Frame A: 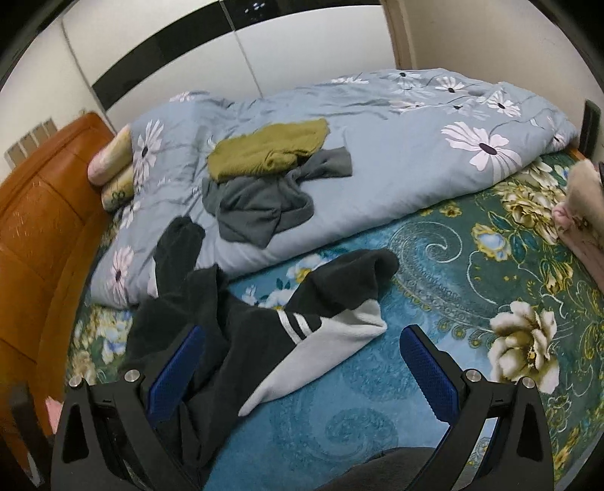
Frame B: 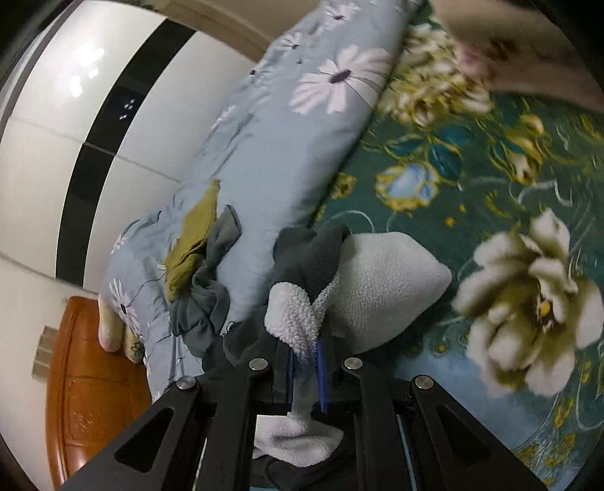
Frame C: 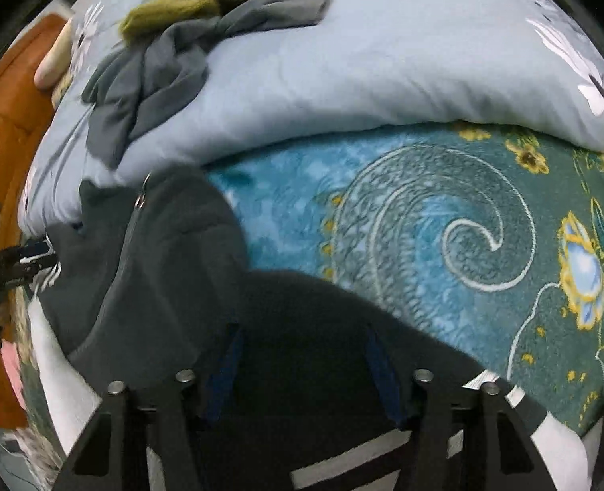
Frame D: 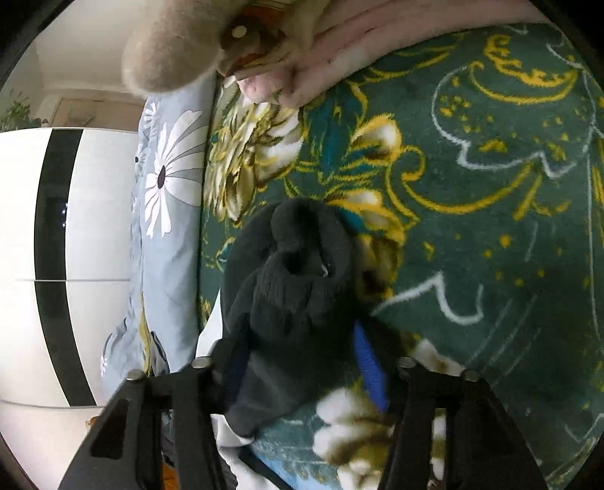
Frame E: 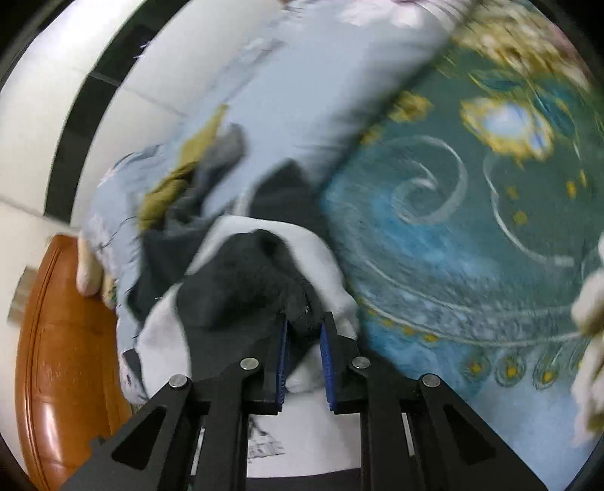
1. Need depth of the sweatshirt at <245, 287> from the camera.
The camera is 13.5 cm from the sweatshirt at <245, 287>.
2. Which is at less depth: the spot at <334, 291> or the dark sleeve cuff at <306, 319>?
Closer: the dark sleeve cuff at <306, 319>
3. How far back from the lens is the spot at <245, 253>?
13.9 cm.
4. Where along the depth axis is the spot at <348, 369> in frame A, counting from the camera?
The depth is 27.2 cm.
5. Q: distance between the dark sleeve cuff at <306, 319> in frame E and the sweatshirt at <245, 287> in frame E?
They're about 4.5 cm apart.
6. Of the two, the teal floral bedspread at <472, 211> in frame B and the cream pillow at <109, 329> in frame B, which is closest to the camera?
the teal floral bedspread
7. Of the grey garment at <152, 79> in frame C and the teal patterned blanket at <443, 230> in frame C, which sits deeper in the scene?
The more distant is the grey garment.
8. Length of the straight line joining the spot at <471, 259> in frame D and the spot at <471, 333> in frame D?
Approximately 3.3 cm.
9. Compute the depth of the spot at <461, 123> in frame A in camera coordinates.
Its depth is about 41.4 cm.
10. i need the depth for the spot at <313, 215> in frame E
Close to 17.1 cm.
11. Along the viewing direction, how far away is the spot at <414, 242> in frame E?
It's 14.9 cm away.
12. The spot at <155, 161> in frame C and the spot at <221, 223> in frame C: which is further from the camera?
Farther: the spot at <155, 161> in frame C
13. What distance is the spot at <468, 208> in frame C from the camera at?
The spot at <468, 208> in frame C sits about 12.4 cm away.
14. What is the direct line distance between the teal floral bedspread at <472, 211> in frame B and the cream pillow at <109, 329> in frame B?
Around 134.9 cm.
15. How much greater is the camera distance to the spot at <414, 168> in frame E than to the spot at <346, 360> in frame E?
By about 7.8 cm.
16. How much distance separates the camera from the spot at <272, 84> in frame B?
Approximately 57.7 cm.
